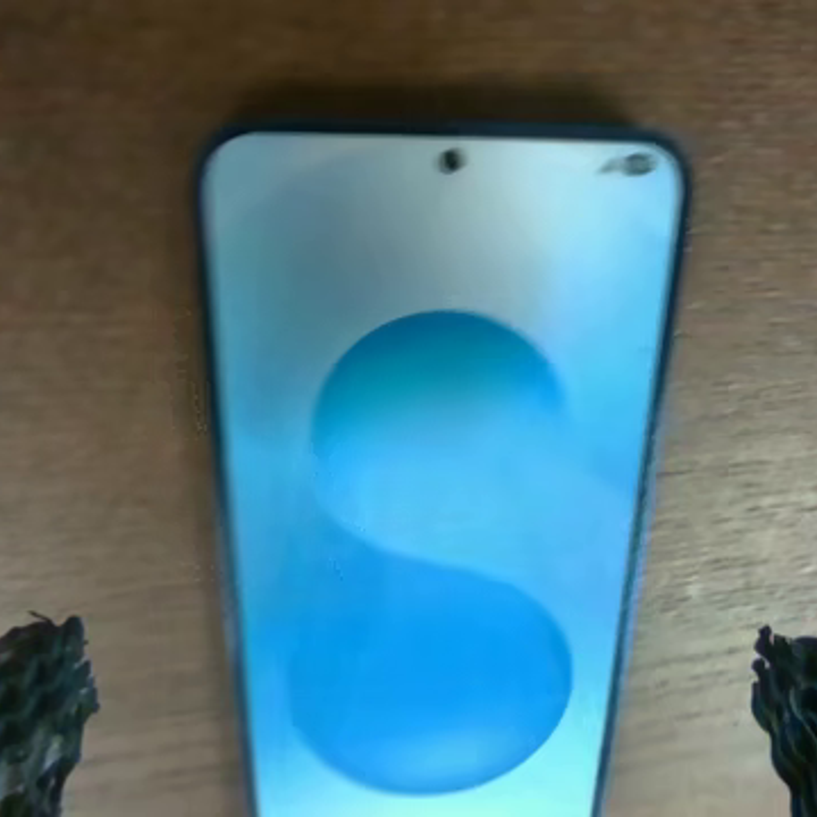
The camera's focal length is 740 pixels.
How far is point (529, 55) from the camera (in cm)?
11.5
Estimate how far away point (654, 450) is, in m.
0.142
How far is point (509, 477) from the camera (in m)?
0.132
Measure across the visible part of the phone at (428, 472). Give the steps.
True size ≈ 7.7 cm
Opposite edges: (221, 472), (647, 472)
Apparent size = 647 - 221 = 426 px
